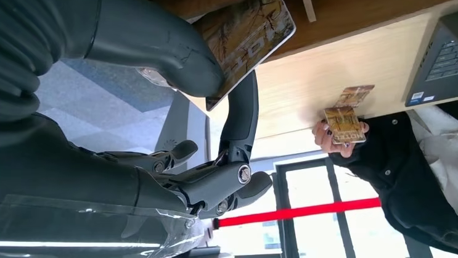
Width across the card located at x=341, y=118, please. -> Maybe 5.7 centimeters.
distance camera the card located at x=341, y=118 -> Looks like 51.2 centimeters.
